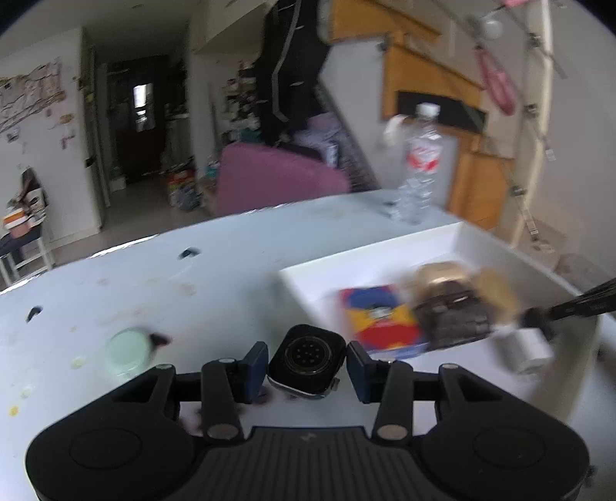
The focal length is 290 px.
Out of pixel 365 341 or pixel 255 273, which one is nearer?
pixel 365 341

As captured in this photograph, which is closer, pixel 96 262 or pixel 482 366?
pixel 482 366

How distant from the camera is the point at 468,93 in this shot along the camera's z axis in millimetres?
756

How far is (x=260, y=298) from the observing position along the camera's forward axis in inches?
12.38

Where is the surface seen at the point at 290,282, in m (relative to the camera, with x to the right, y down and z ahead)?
(-0.016, 0.001, 0.256)

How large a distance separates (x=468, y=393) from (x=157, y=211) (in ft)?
9.539

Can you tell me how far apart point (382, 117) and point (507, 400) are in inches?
29.40

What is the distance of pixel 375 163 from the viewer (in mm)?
724

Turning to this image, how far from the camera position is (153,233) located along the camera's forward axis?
208.0 centimetres

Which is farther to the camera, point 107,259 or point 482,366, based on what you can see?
point 107,259

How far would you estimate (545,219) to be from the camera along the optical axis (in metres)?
0.779

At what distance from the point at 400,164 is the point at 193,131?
7.641ft

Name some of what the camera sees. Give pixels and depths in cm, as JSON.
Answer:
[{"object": "red-blue-yellow card box", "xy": [379, 318], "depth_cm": 26.1}, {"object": "pale green round disc", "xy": [129, 349], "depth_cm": 22.0}, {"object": "white tray", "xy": [369, 258], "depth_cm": 32.6}, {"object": "purple chair", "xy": [273, 181], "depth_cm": 88.0}]

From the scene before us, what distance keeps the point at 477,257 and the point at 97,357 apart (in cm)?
51.3

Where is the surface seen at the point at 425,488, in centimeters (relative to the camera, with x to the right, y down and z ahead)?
(2.2, 4.0, 4.1)

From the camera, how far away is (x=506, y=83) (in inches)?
14.06

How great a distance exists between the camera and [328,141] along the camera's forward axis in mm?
852

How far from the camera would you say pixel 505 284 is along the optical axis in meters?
0.308
